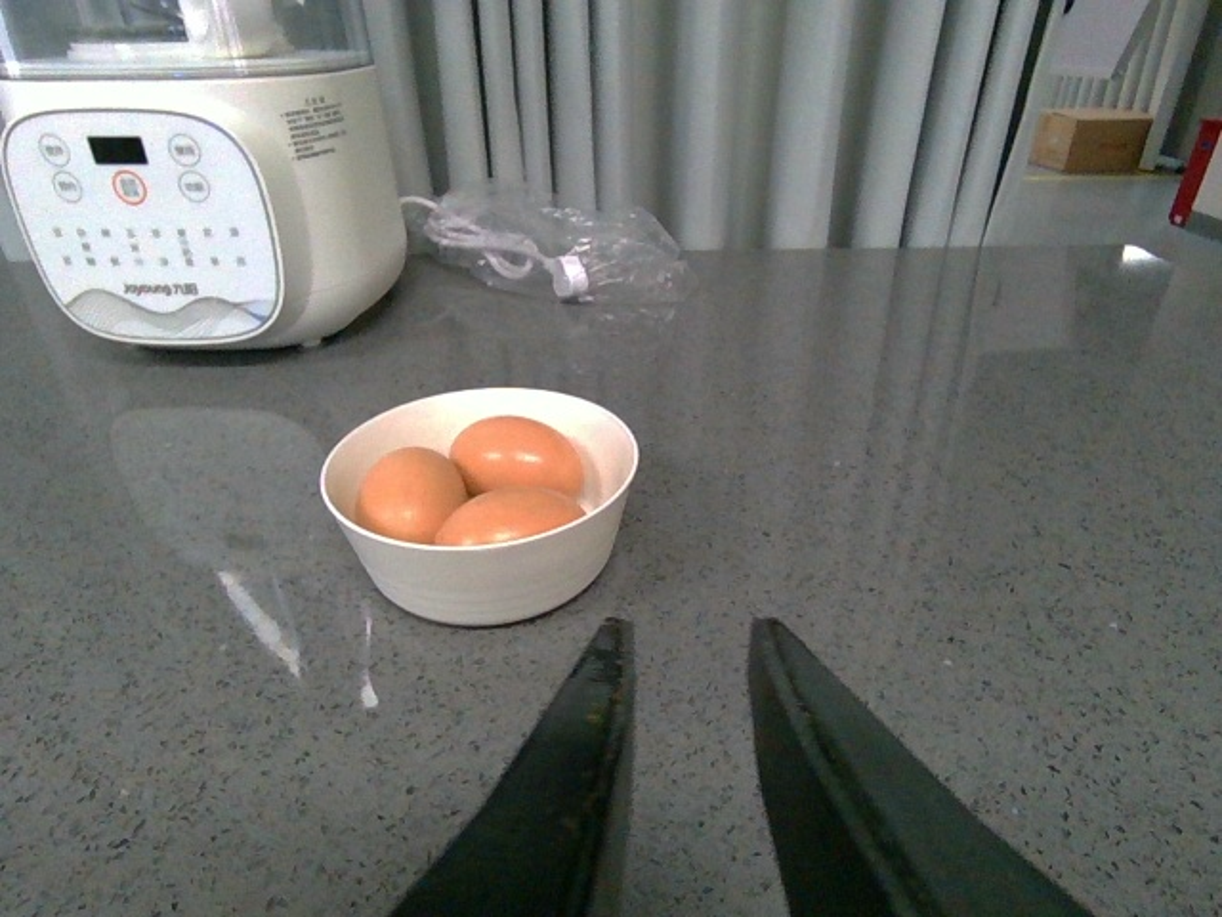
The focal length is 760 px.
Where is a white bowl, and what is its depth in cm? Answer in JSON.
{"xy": [489, 583], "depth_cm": 25.4}
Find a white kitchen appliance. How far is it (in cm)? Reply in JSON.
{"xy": [197, 153], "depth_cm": 40.7}
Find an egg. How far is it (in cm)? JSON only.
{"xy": [409, 495], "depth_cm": 28.0}
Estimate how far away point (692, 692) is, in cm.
25.1
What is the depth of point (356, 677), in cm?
25.8
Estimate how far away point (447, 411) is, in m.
0.331
